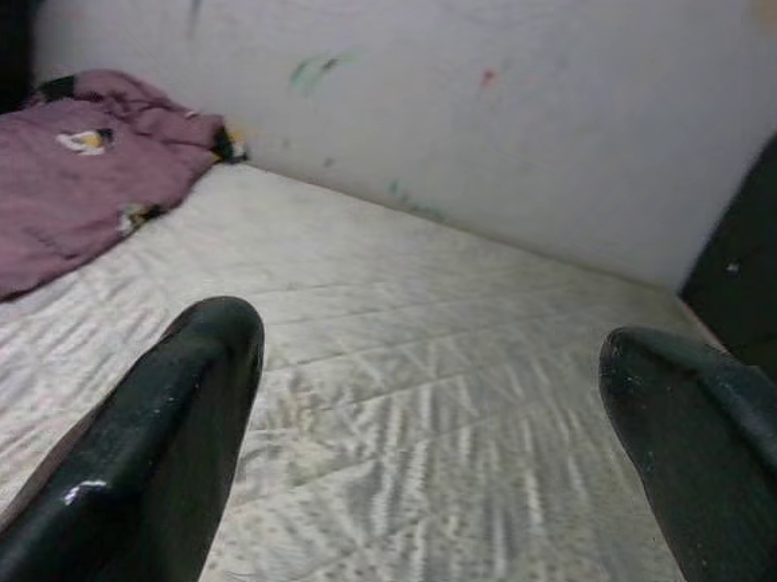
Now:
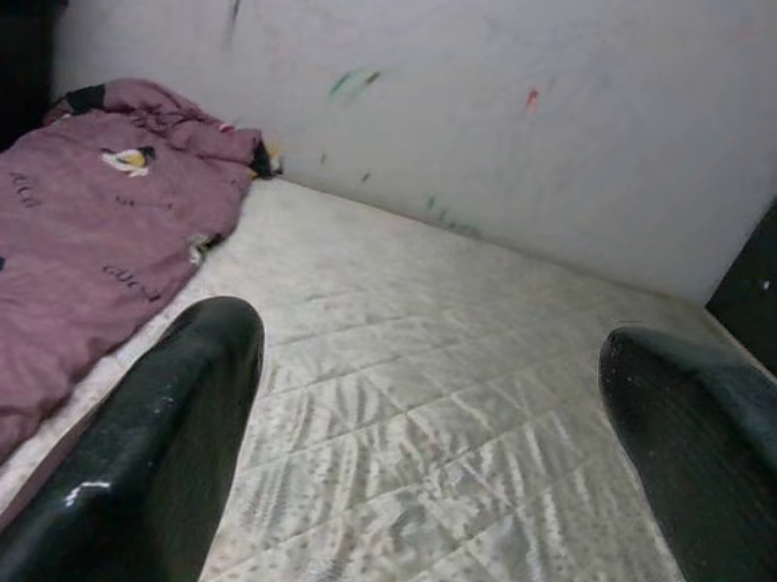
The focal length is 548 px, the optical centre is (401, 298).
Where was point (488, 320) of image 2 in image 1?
[422, 294]
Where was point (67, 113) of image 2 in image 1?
[41, 101]
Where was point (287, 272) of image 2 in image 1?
[219, 242]
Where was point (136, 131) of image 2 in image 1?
[101, 116]
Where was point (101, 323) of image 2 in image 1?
[3, 272]
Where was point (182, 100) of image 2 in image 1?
[150, 89]
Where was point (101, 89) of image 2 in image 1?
[72, 79]
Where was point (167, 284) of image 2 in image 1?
[87, 245]
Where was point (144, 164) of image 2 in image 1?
[99, 145]
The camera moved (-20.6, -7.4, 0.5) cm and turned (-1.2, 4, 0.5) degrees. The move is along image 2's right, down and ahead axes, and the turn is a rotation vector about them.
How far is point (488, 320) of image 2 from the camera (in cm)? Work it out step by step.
Match in image 1: (422, 294)
Lens distortion: small
Without the rotation = (422, 294) rotated by (1.2, -4, -0.5) degrees = (384, 283)
Parallax in x = 384 - 488 = -104 px
Pixels from centre = 384 - 401 = -17 px
Depth = (focal length * move right - pixels from centre * move ahead) / parallax = (548 * (-20.6) - (-17) * 0.5) / (-104) = (-11288.8 - (-8.5)) / (-104) = -11280.3 / (-104) = 108.5 cm
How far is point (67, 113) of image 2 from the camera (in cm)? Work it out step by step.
Match in image 1: (41, 101)
Lens distortion: small
Without the rotation = (41, 101) rotated by (1.2, -4, -0.5) degrees = (-22, 81)
Parallax in x = -22 - 67 = -89 px
Pixels from centre = -22 - 401 = -423 px
Depth = (focal length * move right - pixels from centre * move ahead) / parallax = (548 * (-20.6) - (-423) * 0.5) / (-89) = (-11288.8 - (-211.5)) / (-89) = -11077.3 / (-89) = 124.5 cm
